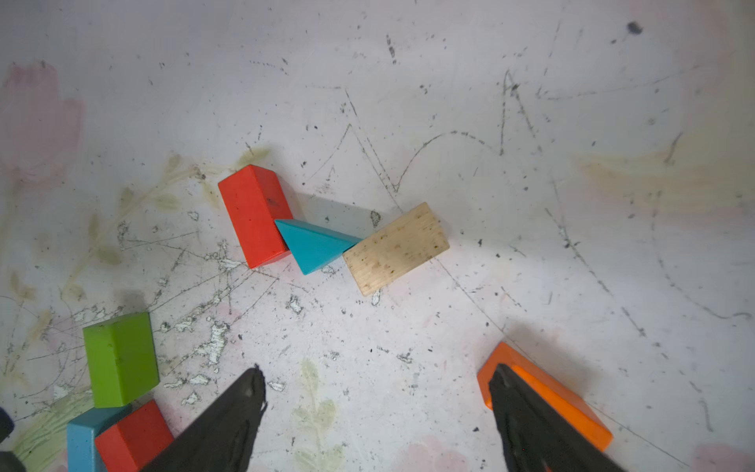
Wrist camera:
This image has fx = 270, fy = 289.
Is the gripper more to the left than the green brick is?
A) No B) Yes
A)
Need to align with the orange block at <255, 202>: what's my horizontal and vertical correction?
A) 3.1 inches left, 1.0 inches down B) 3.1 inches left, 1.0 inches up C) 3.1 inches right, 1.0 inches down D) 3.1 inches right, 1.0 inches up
B)
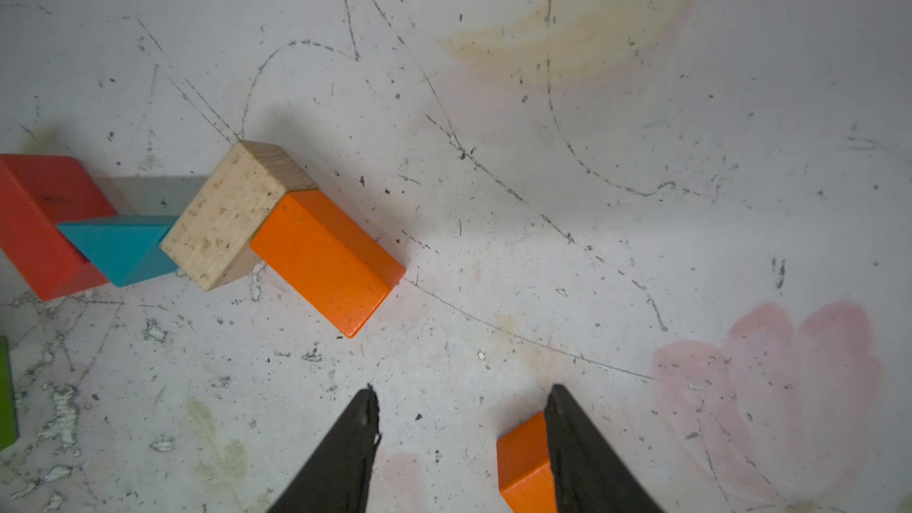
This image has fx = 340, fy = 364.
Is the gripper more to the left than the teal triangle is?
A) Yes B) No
B)
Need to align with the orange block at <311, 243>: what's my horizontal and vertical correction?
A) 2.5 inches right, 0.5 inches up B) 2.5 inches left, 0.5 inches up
B)
